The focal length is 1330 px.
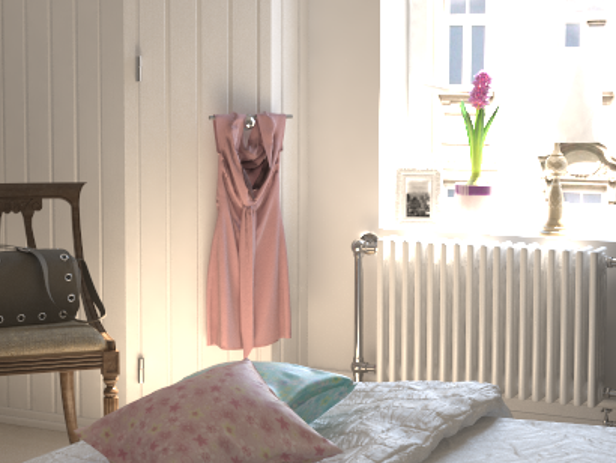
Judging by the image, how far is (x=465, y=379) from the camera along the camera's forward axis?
4585mm

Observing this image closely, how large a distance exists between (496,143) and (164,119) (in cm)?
122

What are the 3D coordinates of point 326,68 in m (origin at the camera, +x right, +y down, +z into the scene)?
(0.07, -0.60, 4.84)

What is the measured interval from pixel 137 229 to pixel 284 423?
220cm

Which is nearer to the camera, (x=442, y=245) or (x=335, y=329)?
(x=442, y=245)

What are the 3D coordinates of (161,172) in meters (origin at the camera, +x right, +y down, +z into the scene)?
(-0.50, -0.20, 4.54)

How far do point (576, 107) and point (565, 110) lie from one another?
4 cm

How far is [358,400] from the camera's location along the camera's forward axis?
2960 millimetres

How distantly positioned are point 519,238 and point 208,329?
3.67ft

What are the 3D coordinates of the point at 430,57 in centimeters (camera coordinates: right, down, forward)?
(46, -65, 492)

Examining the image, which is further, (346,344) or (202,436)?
(346,344)

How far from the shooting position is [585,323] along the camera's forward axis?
437 cm

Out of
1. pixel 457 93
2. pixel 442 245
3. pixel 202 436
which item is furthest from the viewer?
pixel 457 93

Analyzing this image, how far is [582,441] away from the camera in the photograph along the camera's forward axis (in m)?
2.77

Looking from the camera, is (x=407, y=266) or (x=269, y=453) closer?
(x=269, y=453)

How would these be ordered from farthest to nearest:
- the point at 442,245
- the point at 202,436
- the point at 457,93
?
1. the point at 457,93
2. the point at 442,245
3. the point at 202,436

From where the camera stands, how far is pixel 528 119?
4449 millimetres

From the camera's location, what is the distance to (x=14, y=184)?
436 cm

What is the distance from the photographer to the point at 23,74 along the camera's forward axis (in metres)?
4.66

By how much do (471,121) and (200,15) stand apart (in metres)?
1.01

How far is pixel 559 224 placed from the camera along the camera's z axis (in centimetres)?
456

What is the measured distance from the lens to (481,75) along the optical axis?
466cm

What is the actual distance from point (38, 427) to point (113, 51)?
1.36m
